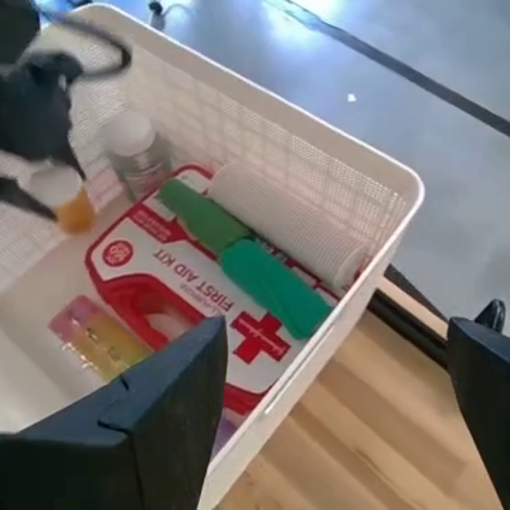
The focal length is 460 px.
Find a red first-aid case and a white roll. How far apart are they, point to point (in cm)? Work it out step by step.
Red first-aid case: at (157, 276), depth: about 44.4 cm
White roll: at (286, 221), depth: about 42.6 cm
Gap across the image: about 13.5 cm
Depth gap = 44.4 - 42.6 = 1.8 cm
Total distance = sqrt(gap across the image^2 + depth gap^2) = sqrt(13.5^2 + 1.8^2) = 13.6 cm
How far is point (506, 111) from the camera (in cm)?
186.6
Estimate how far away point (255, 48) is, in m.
2.093
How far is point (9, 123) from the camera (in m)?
0.326
